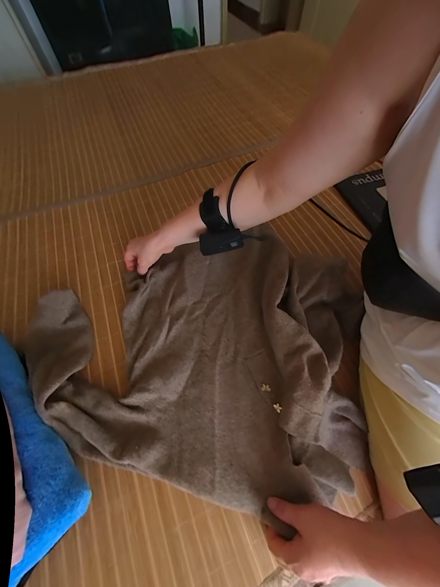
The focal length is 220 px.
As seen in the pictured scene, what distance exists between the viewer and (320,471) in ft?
1.035

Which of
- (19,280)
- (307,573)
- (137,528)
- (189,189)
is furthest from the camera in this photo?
(189,189)

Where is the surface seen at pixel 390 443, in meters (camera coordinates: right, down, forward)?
(0.239, 0.211, 0.314)

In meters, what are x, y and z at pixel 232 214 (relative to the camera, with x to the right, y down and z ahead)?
(0.020, -0.125, 0.357)

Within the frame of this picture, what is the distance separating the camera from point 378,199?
538mm

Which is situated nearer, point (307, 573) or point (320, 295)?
point (307, 573)

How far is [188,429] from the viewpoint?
345 mm

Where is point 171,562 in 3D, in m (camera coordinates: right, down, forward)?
(-0.063, 0.348, 0.289)

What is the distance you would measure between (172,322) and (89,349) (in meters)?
0.155

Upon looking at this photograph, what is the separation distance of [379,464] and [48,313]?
60.6cm

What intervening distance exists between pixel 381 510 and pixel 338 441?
0.352ft

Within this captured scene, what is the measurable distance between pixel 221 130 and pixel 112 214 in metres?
0.488

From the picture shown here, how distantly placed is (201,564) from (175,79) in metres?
1.357

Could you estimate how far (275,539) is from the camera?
29.4cm

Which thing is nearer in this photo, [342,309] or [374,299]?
[374,299]

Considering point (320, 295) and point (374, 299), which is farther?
point (320, 295)

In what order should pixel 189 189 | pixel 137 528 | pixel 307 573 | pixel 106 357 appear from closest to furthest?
pixel 307 573
pixel 137 528
pixel 106 357
pixel 189 189

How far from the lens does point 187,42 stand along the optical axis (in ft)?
5.025

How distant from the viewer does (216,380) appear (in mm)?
380

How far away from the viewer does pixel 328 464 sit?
320mm

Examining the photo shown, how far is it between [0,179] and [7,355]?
548mm

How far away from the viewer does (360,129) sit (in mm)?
198

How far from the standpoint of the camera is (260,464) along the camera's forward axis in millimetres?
339
